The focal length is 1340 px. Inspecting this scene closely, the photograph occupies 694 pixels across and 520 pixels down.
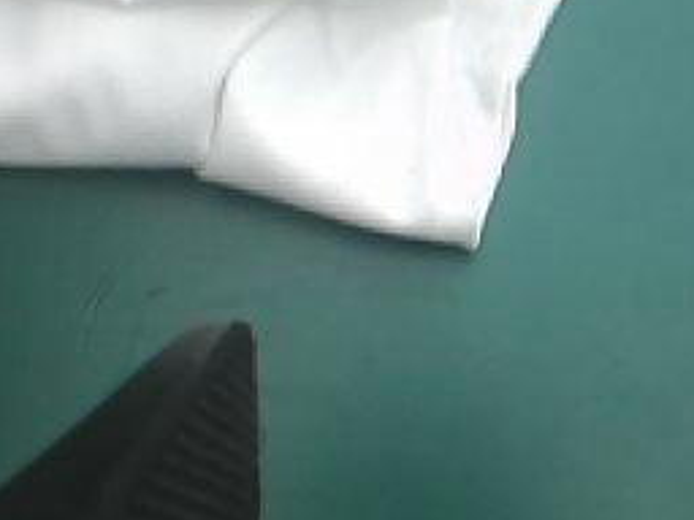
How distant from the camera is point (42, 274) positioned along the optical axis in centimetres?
37.5

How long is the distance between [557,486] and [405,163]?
0.096 metres

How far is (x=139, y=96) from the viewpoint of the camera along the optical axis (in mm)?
381

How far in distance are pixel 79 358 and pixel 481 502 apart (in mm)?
112

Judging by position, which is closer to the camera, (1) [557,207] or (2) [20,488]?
(2) [20,488]

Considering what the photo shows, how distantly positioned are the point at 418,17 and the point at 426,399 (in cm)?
10.8

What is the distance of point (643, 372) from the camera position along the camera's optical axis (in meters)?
0.366

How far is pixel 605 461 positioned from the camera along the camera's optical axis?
363 millimetres

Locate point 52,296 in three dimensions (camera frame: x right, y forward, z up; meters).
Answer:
(-0.077, 0.374, -0.009)

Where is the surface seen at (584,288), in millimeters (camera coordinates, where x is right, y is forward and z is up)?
(65, 370, -8)

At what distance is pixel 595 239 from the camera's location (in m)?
0.372

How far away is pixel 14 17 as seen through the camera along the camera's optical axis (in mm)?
385

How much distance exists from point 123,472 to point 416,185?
11.11 inches

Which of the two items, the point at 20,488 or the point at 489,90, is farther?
the point at 489,90

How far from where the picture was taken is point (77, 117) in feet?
1.247

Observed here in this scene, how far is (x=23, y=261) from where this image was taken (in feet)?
1.232

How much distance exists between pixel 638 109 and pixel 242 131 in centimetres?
11.3

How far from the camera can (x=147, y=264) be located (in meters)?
0.375

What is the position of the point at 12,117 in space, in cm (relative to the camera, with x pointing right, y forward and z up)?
(-9.1, 38.0, 4.0)

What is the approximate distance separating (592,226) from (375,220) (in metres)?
0.061
